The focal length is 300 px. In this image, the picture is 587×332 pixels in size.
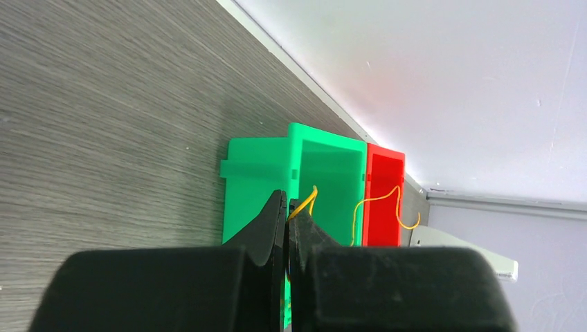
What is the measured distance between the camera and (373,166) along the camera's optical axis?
1.279 ft

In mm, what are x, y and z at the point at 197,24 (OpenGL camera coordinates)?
(-73, 108, -227)

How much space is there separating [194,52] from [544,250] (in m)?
0.852

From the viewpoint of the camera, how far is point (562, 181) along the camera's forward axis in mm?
542

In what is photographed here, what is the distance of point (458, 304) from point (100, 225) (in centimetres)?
20.1

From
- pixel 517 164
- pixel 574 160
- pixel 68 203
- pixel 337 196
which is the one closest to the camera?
pixel 68 203

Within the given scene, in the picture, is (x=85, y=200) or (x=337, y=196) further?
(x=337, y=196)

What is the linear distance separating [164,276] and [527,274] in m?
0.899

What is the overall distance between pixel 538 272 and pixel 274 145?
788mm

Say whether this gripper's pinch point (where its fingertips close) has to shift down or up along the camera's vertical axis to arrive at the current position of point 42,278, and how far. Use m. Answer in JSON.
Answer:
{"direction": "down", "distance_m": 0.042}

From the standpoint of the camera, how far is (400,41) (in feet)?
0.915

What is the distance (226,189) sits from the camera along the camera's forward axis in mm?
247

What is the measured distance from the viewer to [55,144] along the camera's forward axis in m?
0.161

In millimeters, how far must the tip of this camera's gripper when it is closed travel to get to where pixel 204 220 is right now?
115

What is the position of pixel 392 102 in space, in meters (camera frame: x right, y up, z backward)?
(0.129, 0.084, -0.392)

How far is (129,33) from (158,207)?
0.379 ft

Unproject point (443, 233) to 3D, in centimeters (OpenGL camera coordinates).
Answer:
(33.1, -14.8, -65.8)

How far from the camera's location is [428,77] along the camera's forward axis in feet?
1.066

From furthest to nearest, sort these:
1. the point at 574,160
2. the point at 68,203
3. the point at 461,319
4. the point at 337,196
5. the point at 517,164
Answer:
the point at 517,164
the point at 574,160
the point at 337,196
the point at 68,203
the point at 461,319

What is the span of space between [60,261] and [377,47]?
0.301 m

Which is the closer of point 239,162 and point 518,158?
point 239,162

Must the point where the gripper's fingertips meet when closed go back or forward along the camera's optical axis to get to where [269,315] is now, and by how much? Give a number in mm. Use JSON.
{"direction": "back", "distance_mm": 90}

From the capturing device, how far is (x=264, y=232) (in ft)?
0.312

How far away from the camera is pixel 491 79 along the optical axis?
305 millimetres

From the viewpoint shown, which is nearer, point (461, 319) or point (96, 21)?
point (461, 319)

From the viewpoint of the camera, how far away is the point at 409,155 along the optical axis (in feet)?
1.872

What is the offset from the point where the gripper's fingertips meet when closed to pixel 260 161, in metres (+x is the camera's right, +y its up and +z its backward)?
(-0.021, 0.022, -0.070)
